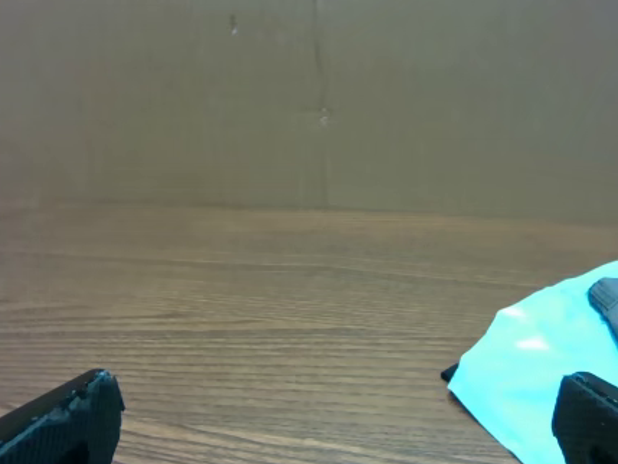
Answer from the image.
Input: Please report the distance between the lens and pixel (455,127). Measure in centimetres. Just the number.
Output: 55.6
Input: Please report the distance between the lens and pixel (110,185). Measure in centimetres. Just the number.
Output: 70.3
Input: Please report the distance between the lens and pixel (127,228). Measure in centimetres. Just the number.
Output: 62.3
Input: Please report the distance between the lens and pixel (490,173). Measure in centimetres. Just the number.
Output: 57.3
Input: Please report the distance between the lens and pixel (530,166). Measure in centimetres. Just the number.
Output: 55.8
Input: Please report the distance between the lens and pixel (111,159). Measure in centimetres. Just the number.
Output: 68.0
